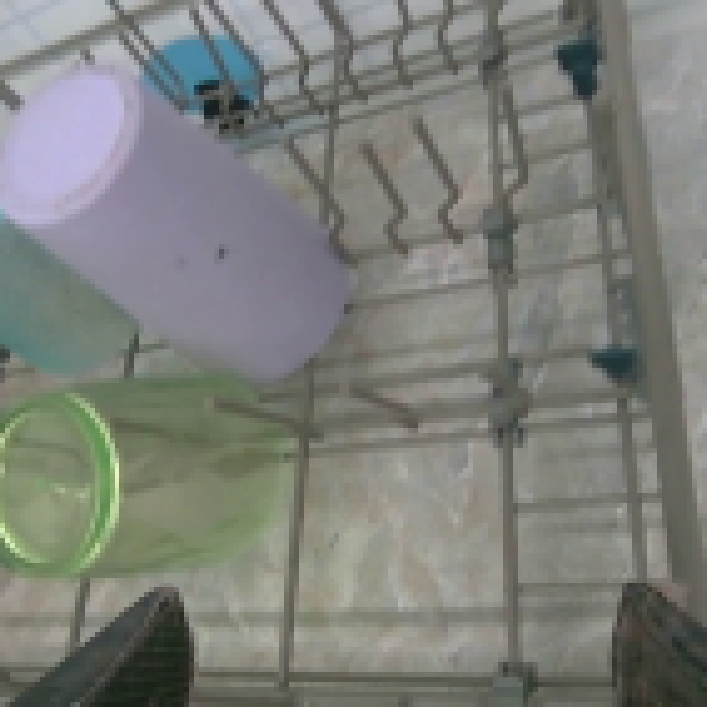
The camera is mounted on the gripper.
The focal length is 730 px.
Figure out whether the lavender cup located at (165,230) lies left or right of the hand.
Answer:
Left.
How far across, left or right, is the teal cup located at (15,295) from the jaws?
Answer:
17.1 cm to the left.
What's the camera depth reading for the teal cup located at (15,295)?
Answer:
32.6 cm.
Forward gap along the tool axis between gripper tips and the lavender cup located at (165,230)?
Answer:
16.8 cm.
